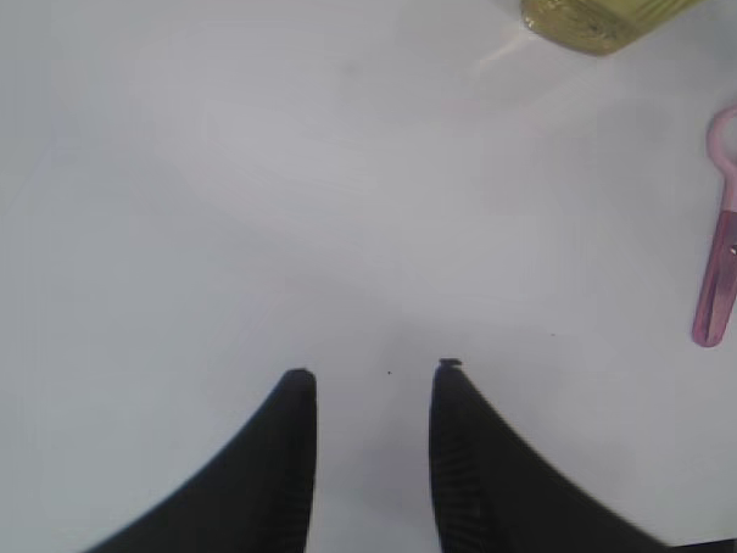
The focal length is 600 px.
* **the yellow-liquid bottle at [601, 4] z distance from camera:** 25.9cm
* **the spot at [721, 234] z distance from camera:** 30.7cm
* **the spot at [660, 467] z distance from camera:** 31.6cm
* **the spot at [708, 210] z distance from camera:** 30.6cm
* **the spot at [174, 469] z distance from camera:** 30.6cm
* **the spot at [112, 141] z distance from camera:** 29.2cm
